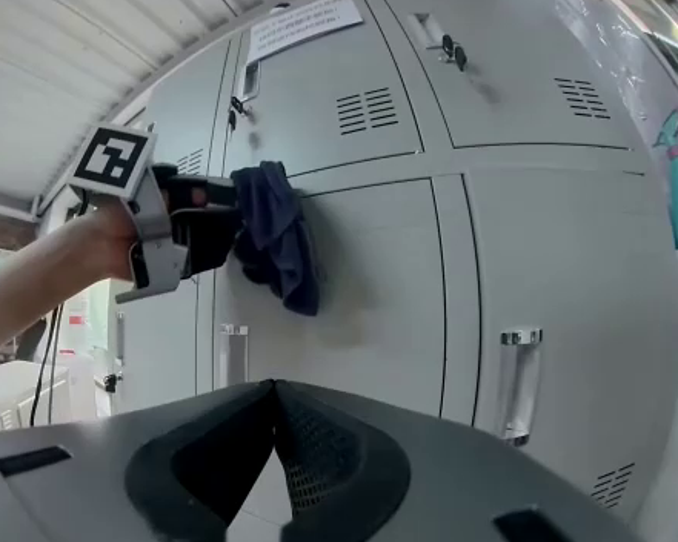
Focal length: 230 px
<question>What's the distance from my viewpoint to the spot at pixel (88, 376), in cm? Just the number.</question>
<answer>88.7</answer>
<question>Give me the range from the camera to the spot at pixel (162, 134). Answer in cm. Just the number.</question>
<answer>35.8</answer>
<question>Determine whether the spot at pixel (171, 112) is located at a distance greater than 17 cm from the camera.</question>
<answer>Yes</answer>
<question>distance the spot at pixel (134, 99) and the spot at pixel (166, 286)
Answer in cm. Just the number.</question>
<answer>206.9</answer>
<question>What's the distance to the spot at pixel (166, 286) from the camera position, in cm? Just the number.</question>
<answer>16.3</answer>
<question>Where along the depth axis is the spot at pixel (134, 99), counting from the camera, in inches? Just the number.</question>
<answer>41.5</answer>
